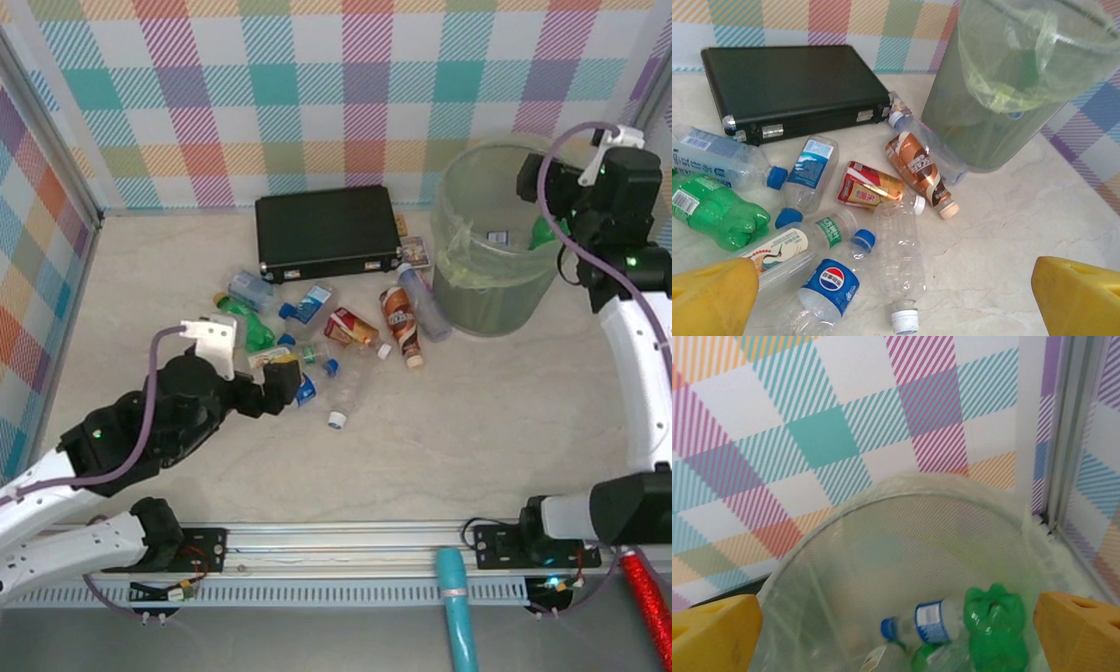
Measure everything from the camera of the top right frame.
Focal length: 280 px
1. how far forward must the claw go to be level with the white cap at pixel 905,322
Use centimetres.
Approximately 13.0 cm.
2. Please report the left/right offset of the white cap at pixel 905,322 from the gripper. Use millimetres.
Right: 15 mm.
